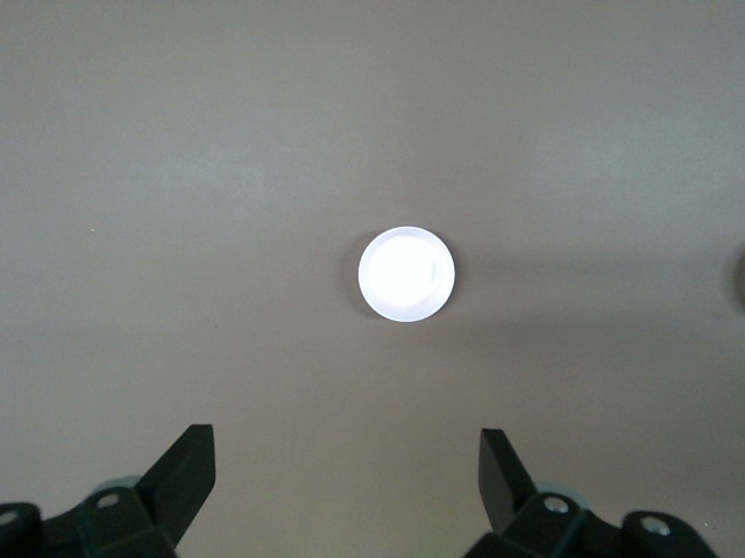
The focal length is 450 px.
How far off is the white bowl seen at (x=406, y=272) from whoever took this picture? That's 60.0 cm.
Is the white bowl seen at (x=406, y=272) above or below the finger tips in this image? In the image, the white bowl seen at (x=406, y=272) is above the finger tips.
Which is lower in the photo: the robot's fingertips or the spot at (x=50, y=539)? In the photo, the spot at (x=50, y=539) appears lower than the robot's fingertips.
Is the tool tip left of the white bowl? Yes
